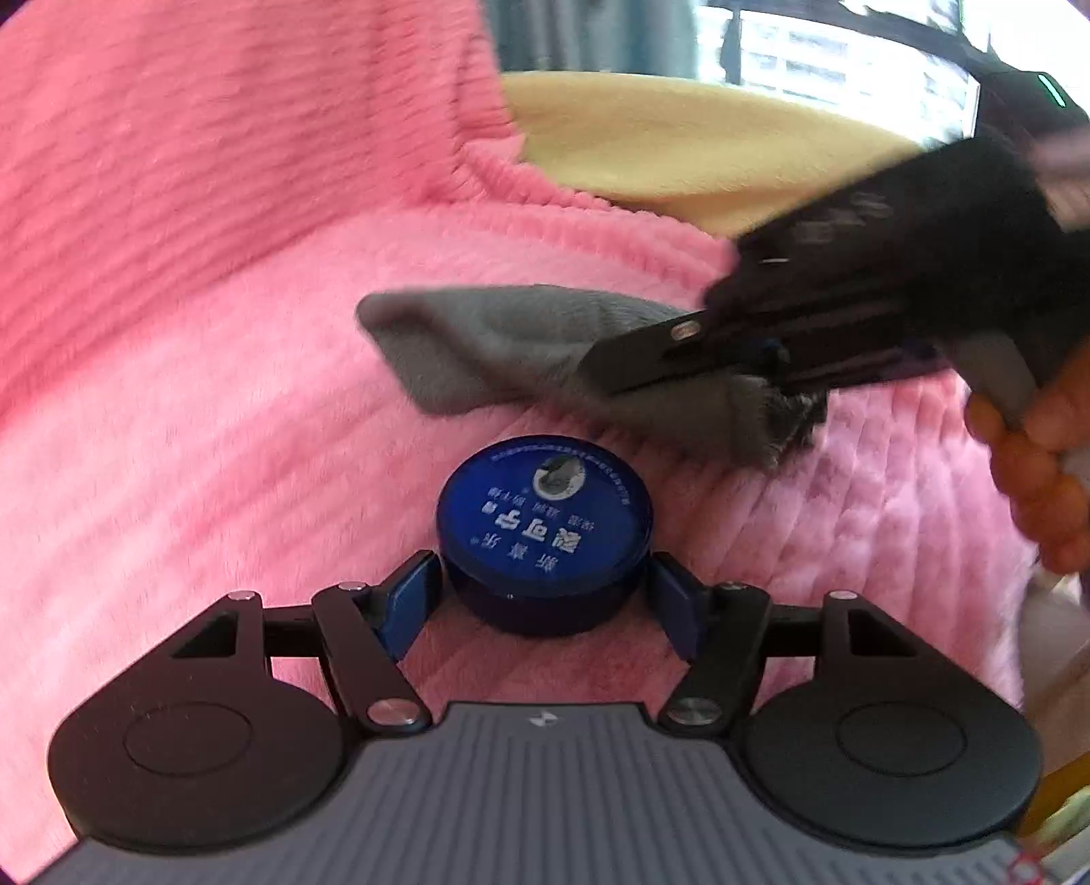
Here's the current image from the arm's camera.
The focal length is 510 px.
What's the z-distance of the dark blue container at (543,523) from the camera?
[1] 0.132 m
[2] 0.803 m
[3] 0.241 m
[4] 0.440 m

1

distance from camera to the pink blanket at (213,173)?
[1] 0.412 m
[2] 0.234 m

2

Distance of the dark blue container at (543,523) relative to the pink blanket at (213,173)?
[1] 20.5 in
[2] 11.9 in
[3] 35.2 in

2

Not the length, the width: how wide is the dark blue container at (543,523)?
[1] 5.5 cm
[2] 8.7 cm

1

